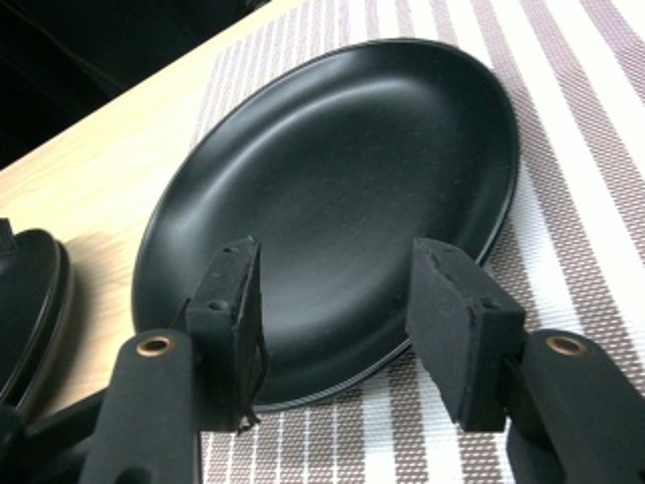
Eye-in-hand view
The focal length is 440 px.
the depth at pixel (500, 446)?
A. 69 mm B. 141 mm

B

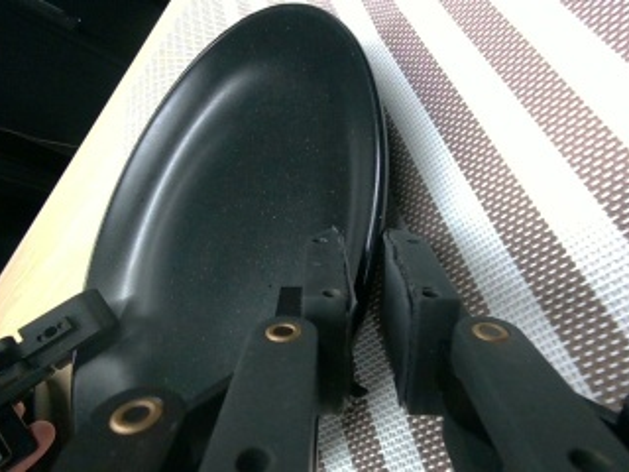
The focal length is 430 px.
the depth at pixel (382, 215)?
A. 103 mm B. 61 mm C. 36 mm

A

